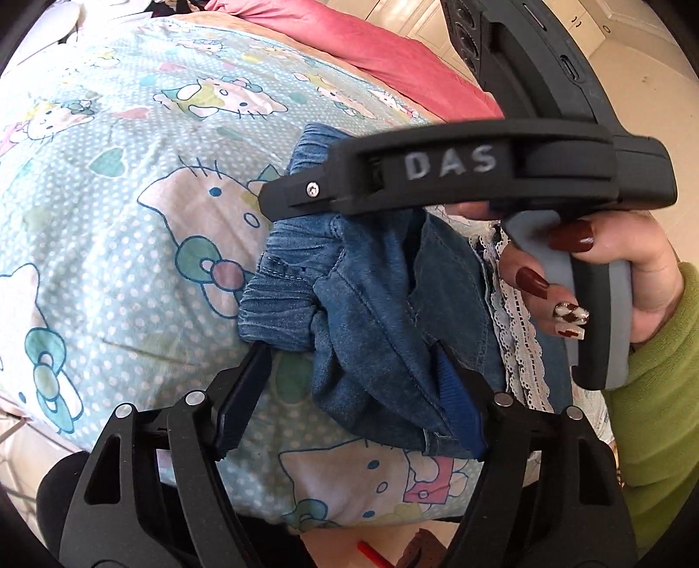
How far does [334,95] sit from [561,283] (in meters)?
0.348

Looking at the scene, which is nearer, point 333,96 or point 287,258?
point 287,258

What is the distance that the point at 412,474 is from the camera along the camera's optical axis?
0.116 metres

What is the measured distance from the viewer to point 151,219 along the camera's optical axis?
97 millimetres

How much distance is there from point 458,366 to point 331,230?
70mm

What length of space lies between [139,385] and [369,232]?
107 mm

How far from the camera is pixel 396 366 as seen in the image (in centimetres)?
9.7

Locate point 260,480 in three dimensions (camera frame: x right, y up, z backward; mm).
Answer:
(-36, -82, -82)

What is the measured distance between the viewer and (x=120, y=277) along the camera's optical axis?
3.26 inches

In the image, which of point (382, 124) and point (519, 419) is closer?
point (519, 419)

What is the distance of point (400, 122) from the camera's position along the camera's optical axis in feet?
1.254

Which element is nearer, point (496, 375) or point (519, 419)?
point (519, 419)

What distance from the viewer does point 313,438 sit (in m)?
0.102

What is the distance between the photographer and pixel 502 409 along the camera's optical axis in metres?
0.065

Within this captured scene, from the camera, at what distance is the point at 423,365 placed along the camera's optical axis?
0.099 metres

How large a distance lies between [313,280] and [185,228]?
2.64 inches

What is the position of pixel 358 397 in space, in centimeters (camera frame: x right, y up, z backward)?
(0.3, -4.8, -10.2)

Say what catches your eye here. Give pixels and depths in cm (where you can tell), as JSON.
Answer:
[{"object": "green sleeve", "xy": [655, 393]}, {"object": "light blue cartoon-cat sheet", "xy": [131, 227], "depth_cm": 9.2}, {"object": "pink blanket", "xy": [385, 48], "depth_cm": 51.3}]
